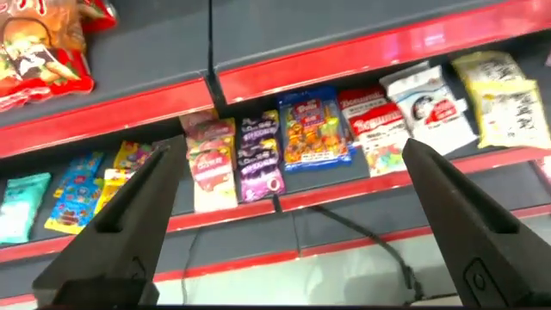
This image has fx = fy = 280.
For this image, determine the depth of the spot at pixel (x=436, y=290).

95.7 centimeters

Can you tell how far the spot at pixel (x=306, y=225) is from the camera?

104.2 centimeters

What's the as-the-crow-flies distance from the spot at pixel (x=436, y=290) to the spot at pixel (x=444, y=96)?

67.7 centimeters

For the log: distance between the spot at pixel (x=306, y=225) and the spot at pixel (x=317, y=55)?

80.3 centimeters

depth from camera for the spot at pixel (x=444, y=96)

67.7 centimeters

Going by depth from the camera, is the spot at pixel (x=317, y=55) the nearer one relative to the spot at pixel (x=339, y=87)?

yes

